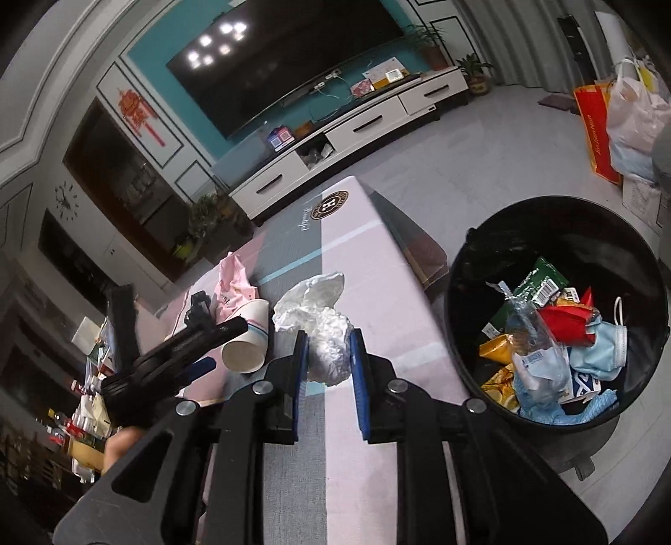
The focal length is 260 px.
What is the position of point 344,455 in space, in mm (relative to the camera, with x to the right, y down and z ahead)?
(10, 143, 166)

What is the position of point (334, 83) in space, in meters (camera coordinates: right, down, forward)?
(0.016, -1.460, 1.602)

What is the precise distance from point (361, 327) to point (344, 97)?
2021 millimetres

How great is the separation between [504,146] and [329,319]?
1.393 meters

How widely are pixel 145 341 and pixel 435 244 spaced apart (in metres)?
0.770

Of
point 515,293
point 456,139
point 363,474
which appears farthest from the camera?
point 456,139

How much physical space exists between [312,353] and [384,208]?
49.1 cm

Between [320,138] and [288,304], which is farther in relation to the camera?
[320,138]

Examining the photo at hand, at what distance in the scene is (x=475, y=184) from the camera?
935 mm

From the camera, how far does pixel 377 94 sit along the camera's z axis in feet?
4.897

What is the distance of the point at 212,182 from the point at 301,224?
1.948m

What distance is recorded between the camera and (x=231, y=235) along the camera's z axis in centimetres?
178.8

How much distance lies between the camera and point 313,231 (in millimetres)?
440

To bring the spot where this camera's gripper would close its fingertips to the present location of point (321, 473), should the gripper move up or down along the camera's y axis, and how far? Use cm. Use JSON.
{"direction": "down", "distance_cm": 12.6}

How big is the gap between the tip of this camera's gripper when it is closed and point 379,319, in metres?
0.121

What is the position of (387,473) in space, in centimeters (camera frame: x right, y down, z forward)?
(3.9, 14.3, 14.0)

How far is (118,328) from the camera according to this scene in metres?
0.154

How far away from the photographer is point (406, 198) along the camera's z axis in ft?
3.773

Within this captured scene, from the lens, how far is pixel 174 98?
1461 mm

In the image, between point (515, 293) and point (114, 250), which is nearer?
point (515, 293)

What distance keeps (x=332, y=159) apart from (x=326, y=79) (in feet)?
2.246

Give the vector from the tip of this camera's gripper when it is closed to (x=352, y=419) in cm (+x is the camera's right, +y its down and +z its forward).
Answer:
(1.6, 8.3, 5.7)

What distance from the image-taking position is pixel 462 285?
0.215 meters

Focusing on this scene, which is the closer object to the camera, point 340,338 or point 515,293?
point 340,338

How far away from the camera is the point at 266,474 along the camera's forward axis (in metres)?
0.182

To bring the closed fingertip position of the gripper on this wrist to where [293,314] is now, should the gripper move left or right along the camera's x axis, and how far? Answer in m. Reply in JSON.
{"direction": "left", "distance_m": 0.021}

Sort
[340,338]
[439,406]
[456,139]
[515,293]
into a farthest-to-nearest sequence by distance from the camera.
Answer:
[456,139]
[515,293]
[340,338]
[439,406]
